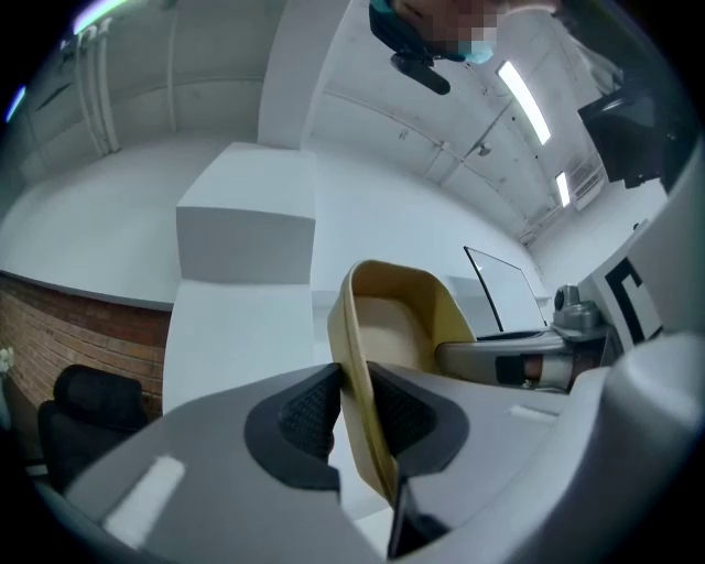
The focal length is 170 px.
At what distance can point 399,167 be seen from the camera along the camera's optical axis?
5.268 ft

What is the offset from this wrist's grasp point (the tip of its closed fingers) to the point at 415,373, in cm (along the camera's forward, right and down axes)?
(-2.8, 2.8, -0.1)

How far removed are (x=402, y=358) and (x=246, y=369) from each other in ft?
1.272

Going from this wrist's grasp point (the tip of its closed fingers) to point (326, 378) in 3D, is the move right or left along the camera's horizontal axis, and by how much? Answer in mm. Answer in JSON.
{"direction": "left", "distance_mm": 23}

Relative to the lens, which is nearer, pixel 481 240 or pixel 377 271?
pixel 377 271

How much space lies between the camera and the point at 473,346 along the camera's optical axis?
12.4 centimetres

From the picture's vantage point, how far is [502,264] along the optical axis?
960mm

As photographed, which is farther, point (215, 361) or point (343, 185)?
point (343, 185)

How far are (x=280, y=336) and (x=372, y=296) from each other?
34.9cm

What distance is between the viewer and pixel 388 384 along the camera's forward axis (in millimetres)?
78

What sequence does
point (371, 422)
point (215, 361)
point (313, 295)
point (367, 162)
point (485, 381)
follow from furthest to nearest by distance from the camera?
point (367, 162) → point (313, 295) → point (215, 361) → point (485, 381) → point (371, 422)

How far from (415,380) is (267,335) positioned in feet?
1.369

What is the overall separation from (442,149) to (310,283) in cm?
203.3

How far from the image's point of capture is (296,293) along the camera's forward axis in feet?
1.578

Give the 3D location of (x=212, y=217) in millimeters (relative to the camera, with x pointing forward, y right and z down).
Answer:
(343, -366, -166)

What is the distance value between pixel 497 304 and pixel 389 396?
91.1cm

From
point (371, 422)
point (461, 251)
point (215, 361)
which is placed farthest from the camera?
point (461, 251)

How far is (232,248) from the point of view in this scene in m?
0.394

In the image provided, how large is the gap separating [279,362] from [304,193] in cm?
50.5

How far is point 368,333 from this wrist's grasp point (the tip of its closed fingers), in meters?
0.033

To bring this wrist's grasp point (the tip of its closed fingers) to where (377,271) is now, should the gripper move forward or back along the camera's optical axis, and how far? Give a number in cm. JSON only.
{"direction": "forward", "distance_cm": 3.6}

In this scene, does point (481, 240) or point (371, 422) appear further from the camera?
point (481, 240)

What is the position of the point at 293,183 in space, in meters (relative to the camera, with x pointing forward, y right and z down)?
(0.500, -0.198, -0.331)

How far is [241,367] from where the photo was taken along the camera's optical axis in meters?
0.333

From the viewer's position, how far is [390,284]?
0.155 meters

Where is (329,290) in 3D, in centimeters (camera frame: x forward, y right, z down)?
(55.7, -7.4, 3.3)

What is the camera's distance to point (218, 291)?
1.299 feet
